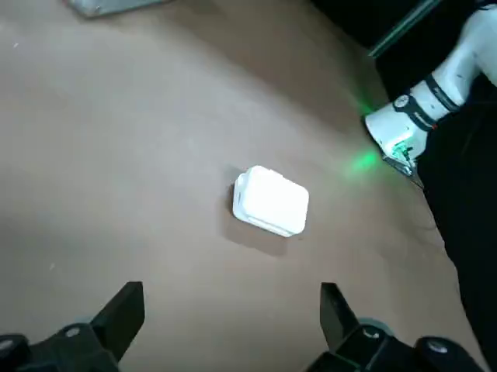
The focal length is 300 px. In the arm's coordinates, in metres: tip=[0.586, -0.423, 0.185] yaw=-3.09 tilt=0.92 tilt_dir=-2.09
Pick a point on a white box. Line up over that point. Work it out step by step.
White box: pixel (269, 201)
Spot straight below the gripper: (130, 335)
Error right in the picture ~ 0.137 m
Error up in the picture ~ 0.178 m
Picture right, in the arm's axes = (cos(yaw), sin(yaw)) = (cos(-3.09), sin(-3.09)) = (-0.999, -0.052)
Picture up, in the arm's axes = (-sin(yaw), cos(yaw)) = (0.052, -0.999)
Move = error right * picture right + error up * picture up = 0.137 * (-0.999, -0.052) + 0.178 * (0.052, -0.999) = (-0.128, -0.185) m
New position = tip + move = (0.586, -0.423) + (-0.128, -0.185) = (0.458, -0.608) m
Distance to move = sqrt((-0.128)**2 + (-0.185)**2) = 0.225 m
Lined up before moving (within 0.02 m)? 0.225 >= 0.02, so no
